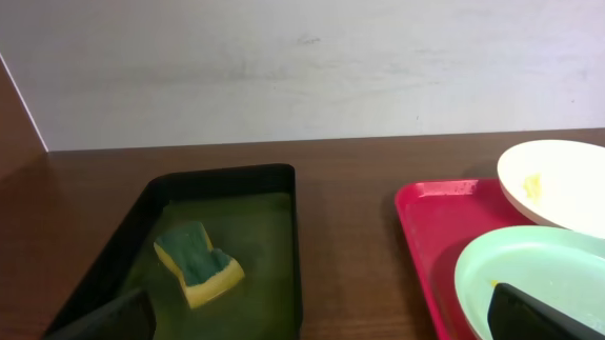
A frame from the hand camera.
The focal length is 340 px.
How much does the wrist need to advance for the fingertips to be even with the sponge at (207, 271)?
(A) 4 centimeters
(B) 17 centimeters
(C) 8 centimeters
(B) 17 centimeters
Where is the sponge at (207, 271) left-right relative to the gripper fingers, and how far?
(A) left 11 centimeters
(B) right 11 centimeters
(A) left 11 centimeters
